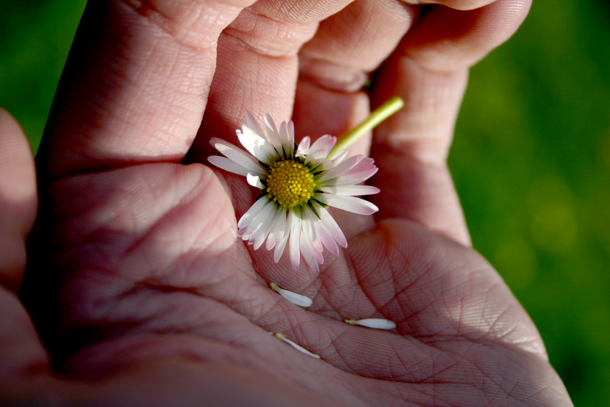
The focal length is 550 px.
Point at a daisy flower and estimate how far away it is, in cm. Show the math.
Location: (295, 188)
Endpoints: (215, 137), (346, 241)
Span in the image = √((346 - 215)² + (241 - 137)²) = 167 px
True span ≈ 2.3 cm
Depth = focal length · true span / span in the image = 550 · 2.3 / 167 = 7.6 cm
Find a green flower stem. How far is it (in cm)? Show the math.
Location: (369, 123)
Endpoints: (328, 155), (401, 99)
Span in the image = √((401 - 328)² + (155 - 99)²) = 92 px
True span ≈ 1.4 cm
Depth = focal length · true span / span in the image = 550 · 1.4 / 92 = 8.4 cm
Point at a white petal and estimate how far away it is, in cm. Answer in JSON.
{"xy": [348, 203], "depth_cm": 7.6}
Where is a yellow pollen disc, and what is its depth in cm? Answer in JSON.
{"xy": [290, 183], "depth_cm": 7.7}
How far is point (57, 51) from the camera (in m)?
0.113
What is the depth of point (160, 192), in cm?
6.5
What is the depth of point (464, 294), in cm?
8.0
